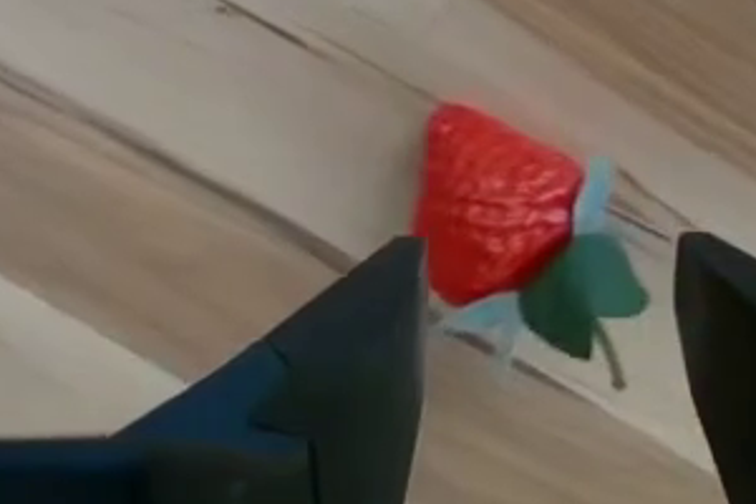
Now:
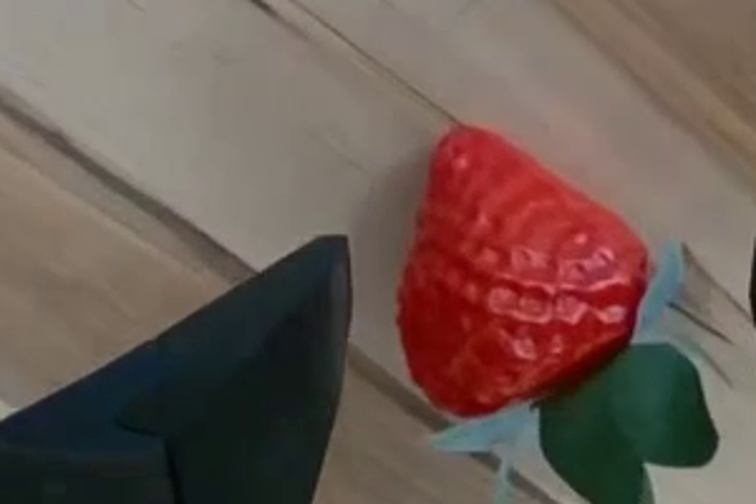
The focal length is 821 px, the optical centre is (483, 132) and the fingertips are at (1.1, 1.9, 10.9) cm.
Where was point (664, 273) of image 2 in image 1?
[595, 184]
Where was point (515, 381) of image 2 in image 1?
[492, 269]
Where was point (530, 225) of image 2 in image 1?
[493, 163]
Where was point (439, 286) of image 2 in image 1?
[434, 213]
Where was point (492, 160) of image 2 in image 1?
[466, 124]
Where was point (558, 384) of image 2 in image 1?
[525, 269]
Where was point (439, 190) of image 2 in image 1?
[432, 151]
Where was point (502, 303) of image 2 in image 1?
[476, 216]
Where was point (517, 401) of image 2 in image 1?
[499, 285]
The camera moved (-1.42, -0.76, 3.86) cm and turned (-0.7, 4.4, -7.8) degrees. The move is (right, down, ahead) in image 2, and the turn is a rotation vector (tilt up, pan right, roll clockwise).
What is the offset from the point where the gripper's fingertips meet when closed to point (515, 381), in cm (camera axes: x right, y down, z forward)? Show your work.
In image 1: (492, 269)
Lens distortion: small
With the camera's turn undone = (492, 269) rotated by (0.7, -4.4, 7.8) degrees = (411, 255)
Disparity in y = 255 − 381 = -126 px
Pixels from centre = 255 − 132 = 123 px
Depth = (focal length × move down − pixels from centre × move ahead) ÷ disparity = (821 × (-0.76) − 123 × 3.86) ÷ (-126) = (-623.96 − 474.78) ÷ (-126) = -1098.74 ÷ (-126) = 8.7 cm
Right of the camera = (x − centre x) × depth ÷ focal length = (515 − 483) × 8.7 ÷ 821 = 0.3 cm
Down from the camera = (y − centre y) × depth ÷ focal length = (381 − 132) × 8.7 ÷ 821 = 2.6 cm
Offset = (right, down, depth) − fingertips = (0.3, 2.6, 8.7) − (1.1, 1.9, 10.9) = (-0.8, 0.7, -2.2) cm
Would closing now pinch that exact spot? yes
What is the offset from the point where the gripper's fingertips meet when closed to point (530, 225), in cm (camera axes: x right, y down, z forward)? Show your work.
In image 1: (493, 163)
Lens distortion: small
With the camera's turn undone = (493, 163) rotated by (0.7, -4.4, 7.8) degrees = (426, 150)
Disparity in x = 426 − 530 = -104 px
Pixels from centre = 426 − 483 = -57 px
Depth = (focal length × move right − pixels from centre × move ahead) ÷ disparity = (821 × (-1.42) − (-57) × 3.86) ÷ (-104) = (-1165.82 − (-220.02)) ÷ (-104) = -945.8 ÷ (-104) = 9.1 cm
Right of the camera = (x − centre x) × depth ÷ focal length = (530 − 483) × 9.1 ÷ 821 = 0.5 cm
Down from the camera = (y − centre y) × depth ÷ focal length = (225 − 132) × 9.1 ÷ 821 = 1.0 cm
Offset = (right, down, depth) − fingertips = (0.5, 1.0, 9.1) − (1.1, 1.9, 10.9) = (-0.6, -0.9, -1.8) cm
Would closing now pinch that exact spot? maybe
